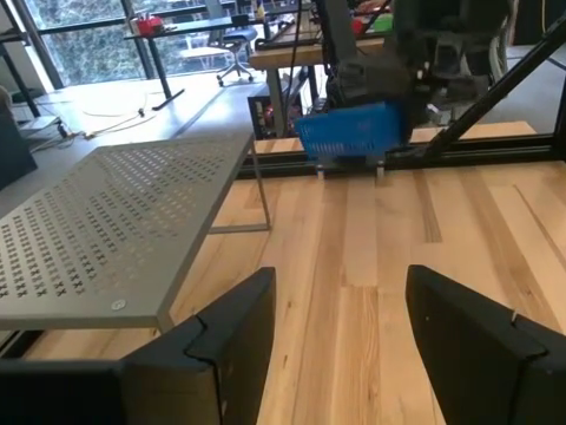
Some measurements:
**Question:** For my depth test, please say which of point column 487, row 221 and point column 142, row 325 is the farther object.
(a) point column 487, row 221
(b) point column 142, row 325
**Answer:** a

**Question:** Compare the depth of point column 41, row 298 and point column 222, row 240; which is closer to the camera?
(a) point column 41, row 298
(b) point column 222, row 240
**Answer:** a

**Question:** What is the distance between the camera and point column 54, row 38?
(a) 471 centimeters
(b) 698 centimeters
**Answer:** a

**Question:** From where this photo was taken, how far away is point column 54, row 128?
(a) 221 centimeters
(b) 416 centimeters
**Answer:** b

